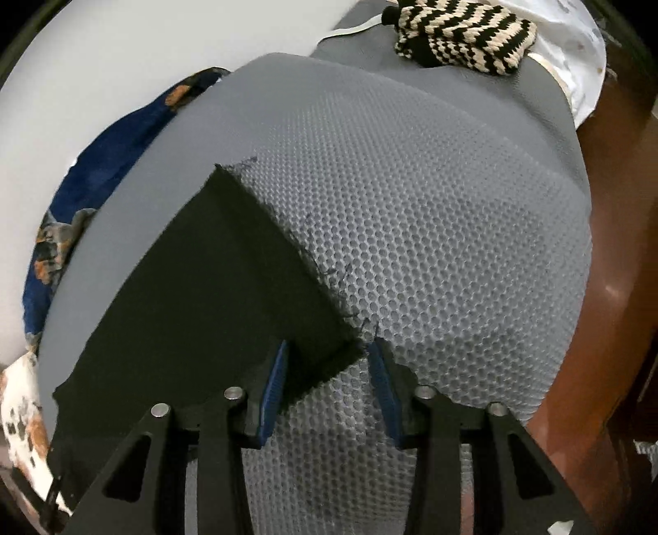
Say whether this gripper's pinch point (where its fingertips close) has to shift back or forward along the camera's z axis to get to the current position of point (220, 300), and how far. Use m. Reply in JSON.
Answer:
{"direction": "forward", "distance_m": 0.034}

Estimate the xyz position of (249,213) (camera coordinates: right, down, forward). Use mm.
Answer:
(-59, -51, 181)

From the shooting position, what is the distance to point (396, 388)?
83mm

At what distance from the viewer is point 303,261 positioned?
0.507 feet

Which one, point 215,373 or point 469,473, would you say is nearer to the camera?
point 469,473

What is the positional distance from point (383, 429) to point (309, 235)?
0.124 metres

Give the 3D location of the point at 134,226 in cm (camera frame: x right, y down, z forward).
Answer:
(-25.4, -7.2, 26.0)

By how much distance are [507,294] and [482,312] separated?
19mm

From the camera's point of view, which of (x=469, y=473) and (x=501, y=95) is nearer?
(x=469, y=473)

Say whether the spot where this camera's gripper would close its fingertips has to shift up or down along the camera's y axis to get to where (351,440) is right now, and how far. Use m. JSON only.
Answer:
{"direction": "down", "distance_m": 0.049}

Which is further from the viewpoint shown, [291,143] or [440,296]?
[291,143]

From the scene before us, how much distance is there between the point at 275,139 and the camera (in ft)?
0.693

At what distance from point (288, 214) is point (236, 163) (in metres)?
0.100

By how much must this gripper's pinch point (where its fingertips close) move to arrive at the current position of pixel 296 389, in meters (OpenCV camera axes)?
(-0.018, 0.024, 0.002)

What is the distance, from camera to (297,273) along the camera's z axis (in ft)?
0.500

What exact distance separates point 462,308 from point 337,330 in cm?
6.9

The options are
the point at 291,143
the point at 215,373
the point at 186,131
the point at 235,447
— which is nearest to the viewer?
the point at 235,447

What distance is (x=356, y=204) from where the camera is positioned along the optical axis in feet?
0.527

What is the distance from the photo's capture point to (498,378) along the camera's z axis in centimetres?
10.3

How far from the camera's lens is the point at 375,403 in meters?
0.119

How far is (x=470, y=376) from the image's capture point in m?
0.108

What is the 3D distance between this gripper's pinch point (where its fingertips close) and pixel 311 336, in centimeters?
1.4

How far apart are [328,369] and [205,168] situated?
241mm

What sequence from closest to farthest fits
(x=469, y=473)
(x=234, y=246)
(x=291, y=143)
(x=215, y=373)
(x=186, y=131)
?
1. (x=469, y=473)
2. (x=215, y=373)
3. (x=234, y=246)
4. (x=291, y=143)
5. (x=186, y=131)

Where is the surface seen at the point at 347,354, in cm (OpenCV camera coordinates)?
(1.1, 3.9, 13.0)

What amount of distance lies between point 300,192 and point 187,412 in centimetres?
15.7

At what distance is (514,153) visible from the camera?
0.135 meters
